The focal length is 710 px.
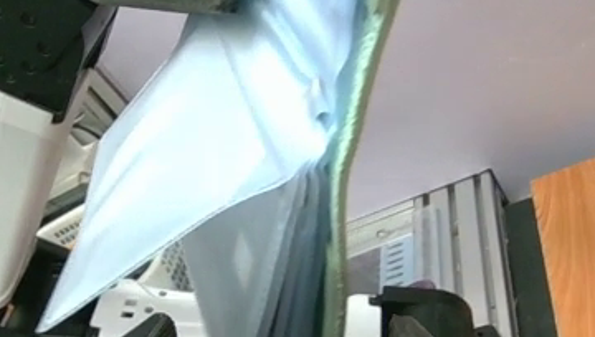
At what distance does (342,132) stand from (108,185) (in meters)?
0.076

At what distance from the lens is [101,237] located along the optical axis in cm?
15.2

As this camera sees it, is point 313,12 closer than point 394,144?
Yes

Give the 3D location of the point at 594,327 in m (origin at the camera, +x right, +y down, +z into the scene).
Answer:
(0.237, 0.127, 0.551)

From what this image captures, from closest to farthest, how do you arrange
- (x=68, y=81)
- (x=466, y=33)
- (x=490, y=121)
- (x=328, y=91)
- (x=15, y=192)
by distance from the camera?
1. (x=328, y=91)
2. (x=68, y=81)
3. (x=15, y=192)
4. (x=466, y=33)
5. (x=490, y=121)

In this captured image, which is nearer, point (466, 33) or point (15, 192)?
point (15, 192)

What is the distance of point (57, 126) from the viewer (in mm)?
352

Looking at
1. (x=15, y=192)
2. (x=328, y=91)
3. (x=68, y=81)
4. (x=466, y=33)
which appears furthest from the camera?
(x=466, y=33)

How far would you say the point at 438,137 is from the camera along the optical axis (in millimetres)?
743

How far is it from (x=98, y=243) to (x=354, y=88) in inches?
2.91

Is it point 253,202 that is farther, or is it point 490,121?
point 490,121

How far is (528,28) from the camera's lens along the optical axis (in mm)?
657

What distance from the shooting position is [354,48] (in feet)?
0.353

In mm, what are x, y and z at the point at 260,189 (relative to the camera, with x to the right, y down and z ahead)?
(-6, 4, 121)

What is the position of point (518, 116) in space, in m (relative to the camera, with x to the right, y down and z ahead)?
(0.221, -0.051, 0.715)

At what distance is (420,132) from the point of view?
0.743 metres

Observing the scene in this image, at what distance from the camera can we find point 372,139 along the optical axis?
75.7cm

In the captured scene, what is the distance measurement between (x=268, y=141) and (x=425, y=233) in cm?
63.8

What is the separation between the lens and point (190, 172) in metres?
0.141

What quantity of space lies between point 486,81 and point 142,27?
0.335m

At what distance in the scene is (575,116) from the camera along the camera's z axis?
2.312ft

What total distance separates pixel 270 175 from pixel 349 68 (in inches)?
0.93

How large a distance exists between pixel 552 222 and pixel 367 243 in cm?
20.7
